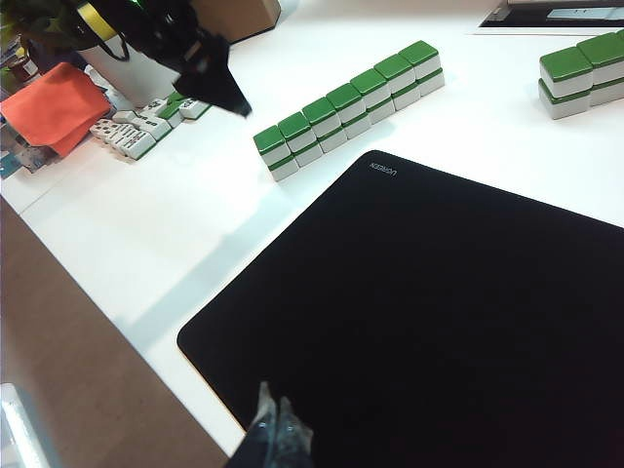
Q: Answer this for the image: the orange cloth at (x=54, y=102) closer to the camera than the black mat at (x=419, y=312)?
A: No
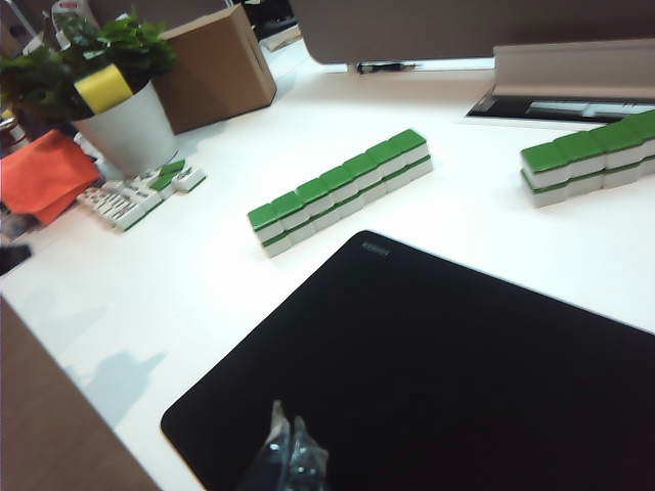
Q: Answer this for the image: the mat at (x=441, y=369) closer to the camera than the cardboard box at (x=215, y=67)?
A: Yes
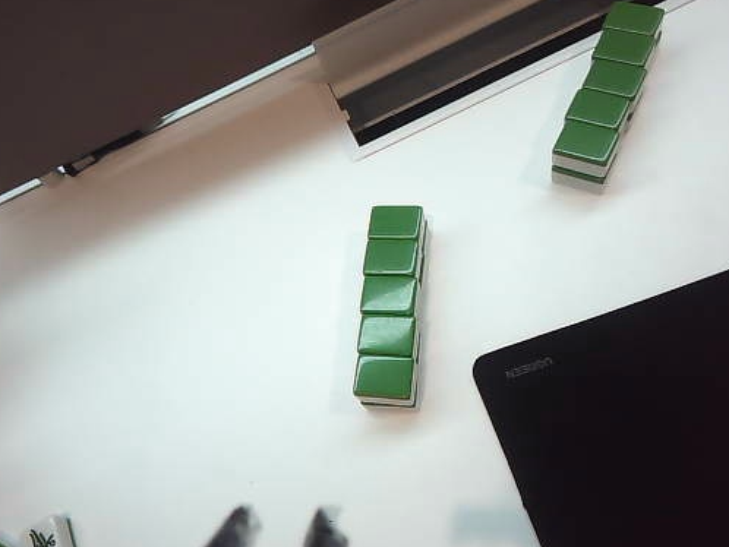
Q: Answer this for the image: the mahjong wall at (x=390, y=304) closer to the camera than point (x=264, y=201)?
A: Yes
